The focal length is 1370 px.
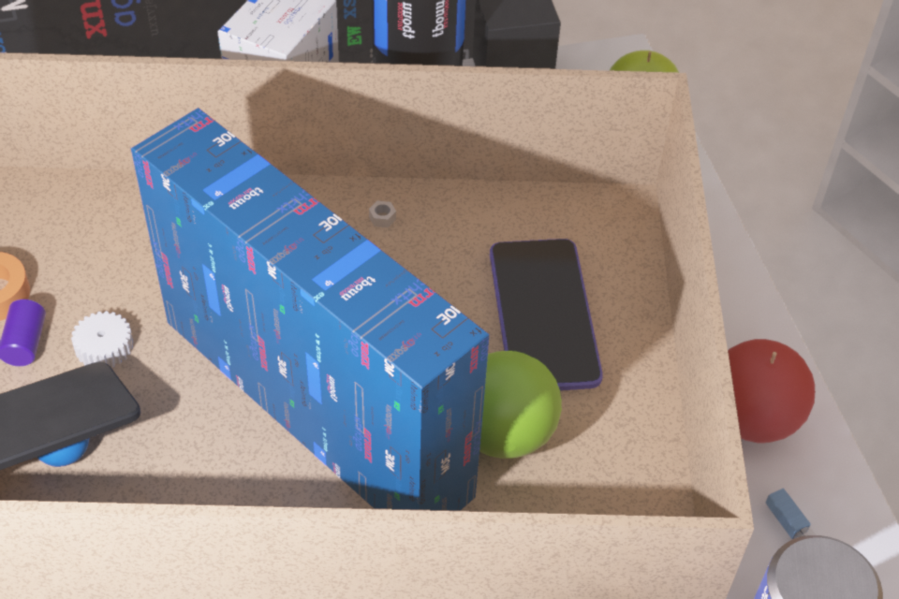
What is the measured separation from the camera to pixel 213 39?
1.531 m

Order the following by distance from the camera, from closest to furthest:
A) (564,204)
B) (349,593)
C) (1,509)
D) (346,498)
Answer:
(1,509)
(349,593)
(346,498)
(564,204)

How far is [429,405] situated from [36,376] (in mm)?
354

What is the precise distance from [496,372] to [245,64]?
323 millimetres

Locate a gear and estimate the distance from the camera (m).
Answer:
(102,339), 1.005 m

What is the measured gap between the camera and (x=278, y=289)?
846 millimetres

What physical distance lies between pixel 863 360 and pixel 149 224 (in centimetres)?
147.3

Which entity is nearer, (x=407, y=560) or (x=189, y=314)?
(x=407, y=560)

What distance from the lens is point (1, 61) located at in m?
1.046

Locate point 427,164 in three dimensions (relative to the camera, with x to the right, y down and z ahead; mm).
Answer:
(-18, -111, 1127)

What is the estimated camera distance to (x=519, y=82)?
1.057 metres

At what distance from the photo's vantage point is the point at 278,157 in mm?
1123

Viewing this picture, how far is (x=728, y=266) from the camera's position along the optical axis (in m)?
1.093

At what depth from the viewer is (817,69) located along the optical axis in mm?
2567

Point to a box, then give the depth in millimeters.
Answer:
(314,320), 833 millimeters

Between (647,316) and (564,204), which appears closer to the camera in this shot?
(647,316)

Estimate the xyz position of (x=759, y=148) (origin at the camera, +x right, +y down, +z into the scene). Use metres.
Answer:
(0.551, -0.268, 2.429)

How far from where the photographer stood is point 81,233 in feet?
3.577

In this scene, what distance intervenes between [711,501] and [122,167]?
55.8 cm
